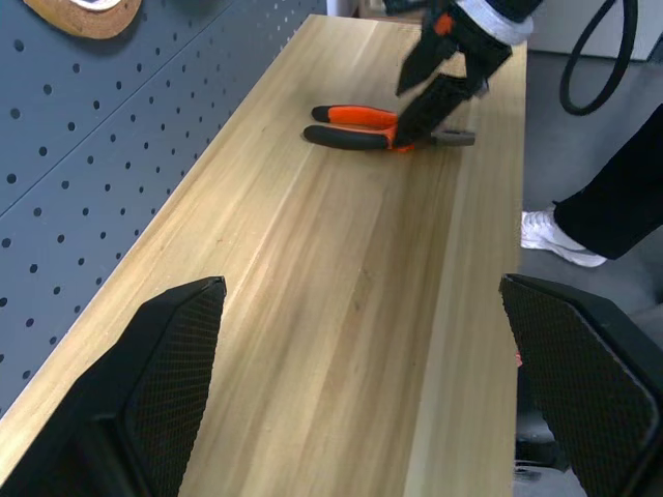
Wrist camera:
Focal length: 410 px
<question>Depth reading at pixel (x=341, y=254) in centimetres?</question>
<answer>30.5 cm</answer>
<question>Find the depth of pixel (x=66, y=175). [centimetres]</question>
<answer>24.5 cm</answer>
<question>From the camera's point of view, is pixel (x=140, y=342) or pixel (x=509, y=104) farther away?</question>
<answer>pixel (x=509, y=104)</answer>
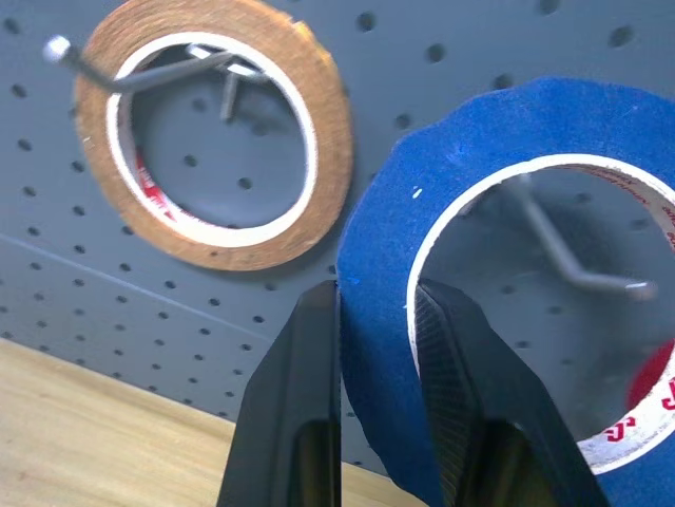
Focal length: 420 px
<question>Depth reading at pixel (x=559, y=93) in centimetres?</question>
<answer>9.5 cm</answer>
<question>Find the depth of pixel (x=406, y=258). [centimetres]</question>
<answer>9.7 cm</answer>
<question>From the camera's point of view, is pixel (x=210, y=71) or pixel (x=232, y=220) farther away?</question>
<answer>pixel (x=232, y=220)</answer>
